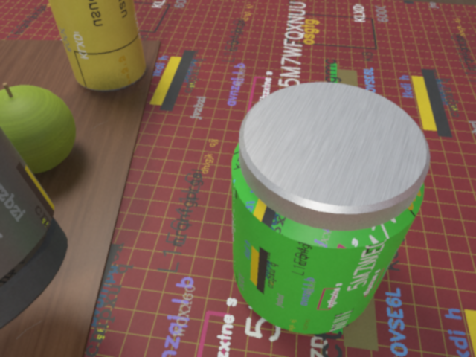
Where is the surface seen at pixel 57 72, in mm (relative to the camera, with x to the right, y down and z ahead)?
(-174, -102, 399)

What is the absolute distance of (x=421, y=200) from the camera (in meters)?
0.178

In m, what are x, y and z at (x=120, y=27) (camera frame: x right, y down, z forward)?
(-0.096, -0.124, 0.340)

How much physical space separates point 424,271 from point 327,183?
14.3cm

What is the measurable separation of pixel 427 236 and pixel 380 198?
148mm

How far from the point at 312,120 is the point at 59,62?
0.322m

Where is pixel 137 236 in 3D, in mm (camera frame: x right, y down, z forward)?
(-68, 39, 278)

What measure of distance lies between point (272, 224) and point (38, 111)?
193 mm

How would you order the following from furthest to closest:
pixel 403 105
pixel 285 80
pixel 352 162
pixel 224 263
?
1. pixel 285 80
2. pixel 403 105
3. pixel 224 263
4. pixel 352 162

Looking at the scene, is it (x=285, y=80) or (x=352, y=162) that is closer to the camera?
(x=352, y=162)

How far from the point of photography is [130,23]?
348 mm

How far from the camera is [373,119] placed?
18.4cm

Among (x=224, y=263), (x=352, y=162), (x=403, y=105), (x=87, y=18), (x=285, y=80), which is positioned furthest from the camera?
(x=285, y=80)

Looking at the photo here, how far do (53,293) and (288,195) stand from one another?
17.0 centimetres

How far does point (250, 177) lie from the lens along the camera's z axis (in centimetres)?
16.9

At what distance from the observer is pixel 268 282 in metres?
0.201

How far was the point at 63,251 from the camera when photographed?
0.613 ft

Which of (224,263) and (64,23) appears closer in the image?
(224,263)

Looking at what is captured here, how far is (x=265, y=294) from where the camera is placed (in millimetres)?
212

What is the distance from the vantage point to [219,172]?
0.316 m

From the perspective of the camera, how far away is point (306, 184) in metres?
0.159

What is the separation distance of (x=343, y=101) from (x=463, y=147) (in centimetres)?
19.5

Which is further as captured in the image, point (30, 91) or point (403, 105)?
point (403, 105)
